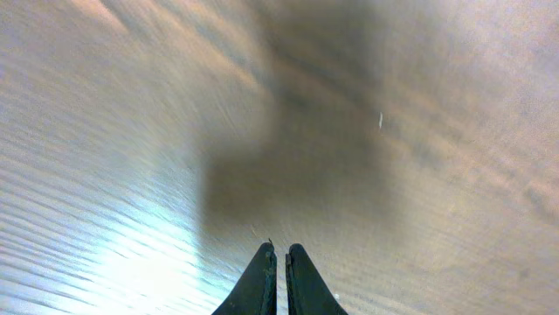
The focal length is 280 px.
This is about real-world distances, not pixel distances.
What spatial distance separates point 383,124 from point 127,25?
0.140m

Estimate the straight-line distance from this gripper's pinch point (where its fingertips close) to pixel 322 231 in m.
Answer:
0.057

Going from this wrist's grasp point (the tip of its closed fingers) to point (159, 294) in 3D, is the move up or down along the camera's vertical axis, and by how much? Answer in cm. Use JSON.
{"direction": "down", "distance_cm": 3.0}

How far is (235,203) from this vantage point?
140mm

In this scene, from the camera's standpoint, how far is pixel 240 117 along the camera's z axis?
0.471ft

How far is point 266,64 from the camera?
0.148 meters

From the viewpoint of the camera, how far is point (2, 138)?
0.409ft

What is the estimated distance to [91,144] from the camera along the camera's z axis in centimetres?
13.1

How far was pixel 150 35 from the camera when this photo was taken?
0.454ft

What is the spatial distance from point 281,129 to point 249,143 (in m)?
0.018

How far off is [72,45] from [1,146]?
0.055 meters

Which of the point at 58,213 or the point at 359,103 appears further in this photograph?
the point at 359,103

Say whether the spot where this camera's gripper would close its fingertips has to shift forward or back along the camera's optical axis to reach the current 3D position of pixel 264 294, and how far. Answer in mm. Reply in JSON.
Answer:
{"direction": "back", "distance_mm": 29}

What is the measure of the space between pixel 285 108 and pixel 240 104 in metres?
0.023

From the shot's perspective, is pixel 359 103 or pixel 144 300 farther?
pixel 359 103

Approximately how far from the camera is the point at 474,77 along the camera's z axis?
17.0cm

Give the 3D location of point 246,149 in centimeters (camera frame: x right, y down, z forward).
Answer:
(-1.7, -0.5, 14.3)

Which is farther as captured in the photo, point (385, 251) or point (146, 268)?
point (385, 251)

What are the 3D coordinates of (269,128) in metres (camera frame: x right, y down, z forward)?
(-0.006, -0.015, 0.146)

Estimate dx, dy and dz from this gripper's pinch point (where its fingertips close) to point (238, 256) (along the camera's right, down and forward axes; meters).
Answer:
(-0.020, 0.015, 0.044)

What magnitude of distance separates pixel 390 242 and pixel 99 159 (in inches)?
6.02

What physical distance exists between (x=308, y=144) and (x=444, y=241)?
9.5 cm

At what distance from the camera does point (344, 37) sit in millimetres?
156

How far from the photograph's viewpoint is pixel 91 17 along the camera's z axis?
134 millimetres

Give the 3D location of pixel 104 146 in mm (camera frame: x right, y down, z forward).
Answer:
(-83, -5, 132)
